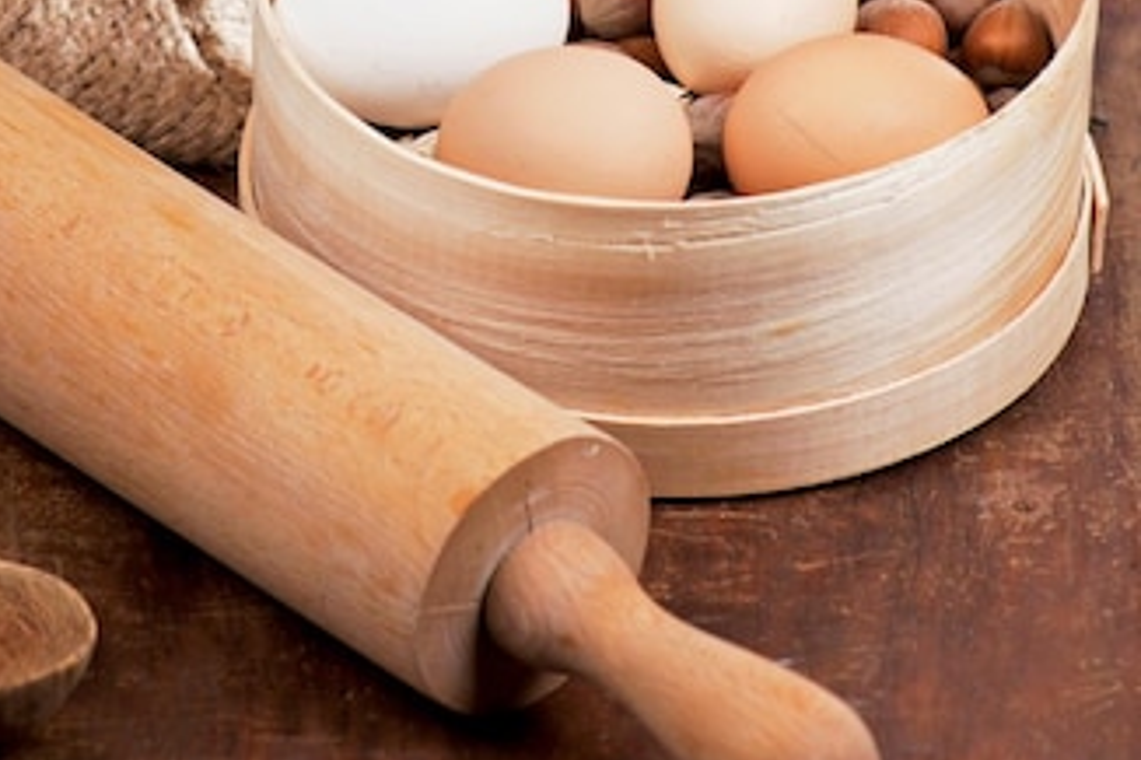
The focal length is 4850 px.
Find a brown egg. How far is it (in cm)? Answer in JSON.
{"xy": [572, 127], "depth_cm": 96.1}
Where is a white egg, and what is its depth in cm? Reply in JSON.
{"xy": [418, 8], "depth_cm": 101.0}
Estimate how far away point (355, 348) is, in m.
0.929
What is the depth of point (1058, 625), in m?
0.940
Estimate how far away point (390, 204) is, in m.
0.956
